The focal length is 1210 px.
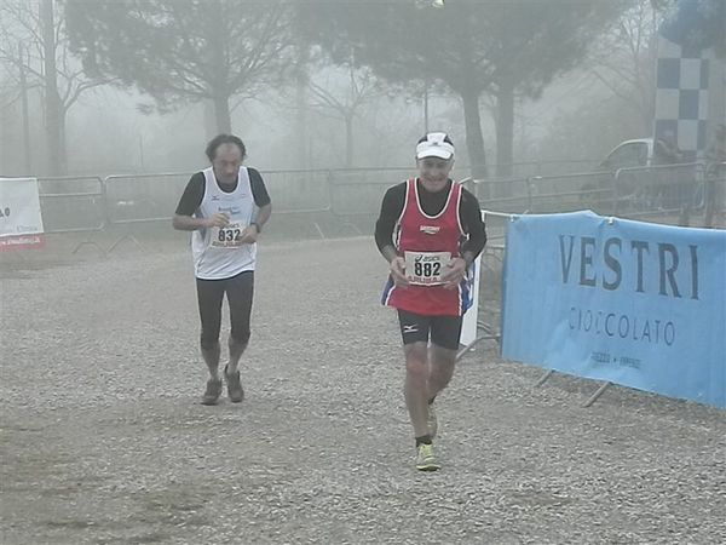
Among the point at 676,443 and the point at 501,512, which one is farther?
the point at 676,443

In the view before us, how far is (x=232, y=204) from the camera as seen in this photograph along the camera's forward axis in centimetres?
801

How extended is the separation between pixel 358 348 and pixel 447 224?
4.17 metres

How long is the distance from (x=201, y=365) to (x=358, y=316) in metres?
2.98

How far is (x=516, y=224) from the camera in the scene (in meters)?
8.95

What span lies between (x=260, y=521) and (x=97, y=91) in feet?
152

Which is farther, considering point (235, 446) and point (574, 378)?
point (574, 378)

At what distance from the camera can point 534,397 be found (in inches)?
324

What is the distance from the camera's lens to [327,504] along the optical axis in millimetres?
5652

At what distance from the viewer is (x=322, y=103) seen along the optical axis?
45031 millimetres

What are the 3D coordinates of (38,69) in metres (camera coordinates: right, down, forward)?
(-11.09, -6.92, 41.12)

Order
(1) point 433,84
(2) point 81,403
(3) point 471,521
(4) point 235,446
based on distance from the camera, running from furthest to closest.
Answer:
(1) point 433,84, (2) point 81,403, (4) point 235,446, (3) point 471,521

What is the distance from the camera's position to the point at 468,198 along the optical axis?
6.48 m

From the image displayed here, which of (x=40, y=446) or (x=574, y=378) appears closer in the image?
(x=40, y=446)

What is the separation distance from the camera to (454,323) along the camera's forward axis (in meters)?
6.53

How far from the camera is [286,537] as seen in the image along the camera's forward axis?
17.0 ft

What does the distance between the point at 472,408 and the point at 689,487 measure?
220 centimetres

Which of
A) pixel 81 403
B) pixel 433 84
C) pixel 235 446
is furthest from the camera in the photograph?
pixel 433 84

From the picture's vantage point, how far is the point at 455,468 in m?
6.34

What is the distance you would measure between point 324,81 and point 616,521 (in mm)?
39184

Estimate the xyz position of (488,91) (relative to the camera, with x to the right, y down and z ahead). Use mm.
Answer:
(3049, -4405, 29344)

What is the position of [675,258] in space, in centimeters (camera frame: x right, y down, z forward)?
(193, -9, 743)

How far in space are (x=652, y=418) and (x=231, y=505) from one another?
3.05m
